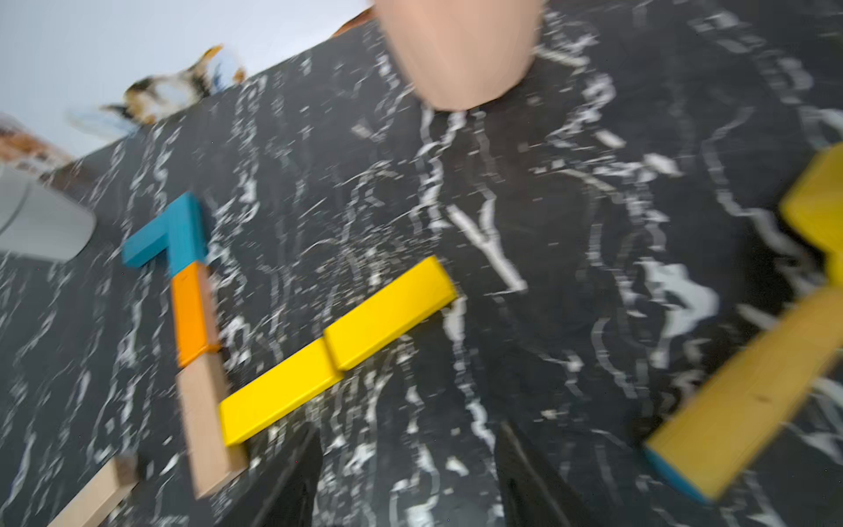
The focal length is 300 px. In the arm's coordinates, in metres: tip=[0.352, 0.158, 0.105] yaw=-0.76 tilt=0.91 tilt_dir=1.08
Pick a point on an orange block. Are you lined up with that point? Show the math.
Orange block: at (197, 335)
Going straight down, the gripper lands at: (460, 420)
Error right in the image ≈ -0.212 m
Error up in the image ≈ 0.053 m
Image right, in the arm's axes = (cos(yaw), sin(yaw)) = (cos(-0.76), sin(-0.76)) = (0.725, -0.689)
Image up, in the arm's axes = (-sin(yaw), cos(yaw)) = (0.689, 0.725)
Move = error right × image right + error up × image up = -0.212 × (0.725, -0.689) + 0.053 × (0.689, 0.725) = (-0.117, 0.184) m
New position = tip + move = (0.352, 0.158) + (-0.117, 0.184) = (0.235, 0.342) m
Distance to move = √((-0.117)² + 0.184²) = 0.218 m
Lined up (within 0.02 m)? 0.218 ≥ 0.02, so no
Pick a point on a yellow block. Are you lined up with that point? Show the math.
Yellow block: at (423, 291)
Going straight down, the gripper lands at: (460, 420)
Error right in the image ≈ -0.019 m
Error up in the image ≈ 0.072 m
Image right, in the arm's axes = (cos(yaw), sin(yaw)) = (cos(-0.76), sin(-0.76)) = (0.725, -0.689)
Image up, in the arm's axes = (-sin(yaw), cos(yaw)) = (0.689, 0.725)
Move = error right × image right + error up × image up = -0.019 × (0.725, -0.689) + 0.072 × (0.689, 0.725) = (0.036, 0.065) m
New position = tip + move = (0.352, 0.158) + (0.036, 0.065) = (0.388, 0.223) m
Distance to move = √(0.036² + 0.065²) = 0.074 m
Lined up (within 0.02 m)? 0.074 ≥ 0.02, so no
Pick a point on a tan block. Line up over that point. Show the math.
Tan block: at (217, 462)
Going straight down, the gripper lands at: (460, 420)
Error right in the image ≈ -0.165 m
Error up in the image ≈ -0.028 m
Image right, in the arm's axes = (cos(yaw), sin(yaw)) = (cos(-0.76), sin(-0.76)) = (0.725, -0.689)
Image up, in the arm's axes = (-sin(yaw), cos(yaw)) = (0.689, 0.725)
Move = error right × image right + error up × image up = -0.165 × (0.725, -0.689) + (-0.028) × (0.689, 0.725) = (-0.139, 0.093) m
New position = tip + move = (0.352, 0.158) + (-0.139, 0.093) = (0.213, 0.251) m
Distance to move = √((-0.139)² + 0.093²) = 0.167 m
Lined up before moving (within 0.02 m)? 0.167 ≥ 0.02, so no
